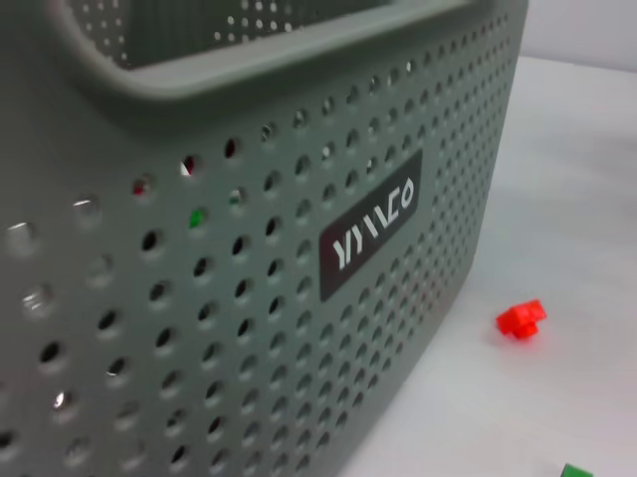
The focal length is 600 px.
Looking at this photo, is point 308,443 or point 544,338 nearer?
point 308,443

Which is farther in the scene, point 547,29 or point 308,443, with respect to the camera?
point 547,29

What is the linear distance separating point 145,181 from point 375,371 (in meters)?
0.132

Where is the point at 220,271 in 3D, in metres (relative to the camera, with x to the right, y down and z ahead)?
(-0.018, 0.006, 0.118)

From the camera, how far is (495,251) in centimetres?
36.2

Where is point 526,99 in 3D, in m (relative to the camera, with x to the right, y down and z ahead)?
(0.218, -0.146, 0.625)

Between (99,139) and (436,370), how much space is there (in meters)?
0.217

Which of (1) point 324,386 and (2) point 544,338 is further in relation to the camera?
(2) point 544,338

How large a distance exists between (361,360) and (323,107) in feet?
0.299

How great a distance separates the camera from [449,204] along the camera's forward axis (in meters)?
0.232

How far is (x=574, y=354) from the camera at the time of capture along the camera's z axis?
284 millimetres

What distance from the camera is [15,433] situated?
9.2cm

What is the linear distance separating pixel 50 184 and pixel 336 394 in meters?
0.122

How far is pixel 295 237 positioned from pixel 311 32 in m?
0.044

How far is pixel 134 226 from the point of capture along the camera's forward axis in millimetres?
97

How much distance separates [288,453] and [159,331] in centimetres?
7.4

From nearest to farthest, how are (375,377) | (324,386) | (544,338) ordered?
(324,386)
(375,377)
(544,338)

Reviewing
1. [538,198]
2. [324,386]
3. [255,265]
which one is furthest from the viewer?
[538,198]

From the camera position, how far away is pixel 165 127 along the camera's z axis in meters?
0.094

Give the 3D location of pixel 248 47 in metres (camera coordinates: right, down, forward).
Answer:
(-0.011, -0.033, 0.103)

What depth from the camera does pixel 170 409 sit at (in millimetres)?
120

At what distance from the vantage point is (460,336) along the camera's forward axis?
0.293m

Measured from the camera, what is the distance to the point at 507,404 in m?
0.255
